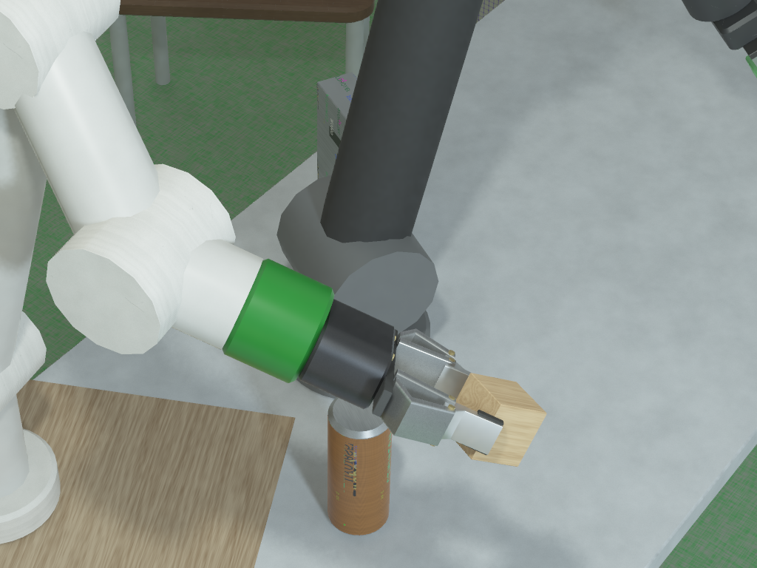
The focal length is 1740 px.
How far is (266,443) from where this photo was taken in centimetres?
156.2

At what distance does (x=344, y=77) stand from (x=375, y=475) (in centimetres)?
42.7

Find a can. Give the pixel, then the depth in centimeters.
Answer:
(358,469), 142.3 centimeters

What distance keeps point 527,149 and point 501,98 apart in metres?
0.09

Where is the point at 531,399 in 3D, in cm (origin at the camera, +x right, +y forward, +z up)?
(10.0, 113.9, -7.5)

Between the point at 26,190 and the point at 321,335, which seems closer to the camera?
the point at 321,335

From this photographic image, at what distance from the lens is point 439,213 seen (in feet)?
5.88

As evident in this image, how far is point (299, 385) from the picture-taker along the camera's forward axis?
5.294 feet

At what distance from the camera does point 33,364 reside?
1.41 metres

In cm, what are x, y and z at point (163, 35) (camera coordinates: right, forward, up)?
(-40.3, 325.4, 46.5)

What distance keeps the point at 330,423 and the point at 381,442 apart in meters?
0.04

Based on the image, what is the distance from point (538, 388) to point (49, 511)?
0.46 meters

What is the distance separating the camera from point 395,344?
1155 millimetres

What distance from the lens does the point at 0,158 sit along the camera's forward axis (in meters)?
1.16

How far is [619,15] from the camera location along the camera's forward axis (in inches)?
80.75

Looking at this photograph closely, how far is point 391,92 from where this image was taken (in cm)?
141.6

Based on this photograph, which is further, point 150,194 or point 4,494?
point 4,494

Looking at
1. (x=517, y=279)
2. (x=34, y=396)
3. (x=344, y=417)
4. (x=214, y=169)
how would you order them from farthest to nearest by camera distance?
1. (x=214, y=169)
2. (x=517, y=279)
3. (x=34, y=396)
4. (x=344, y=417)
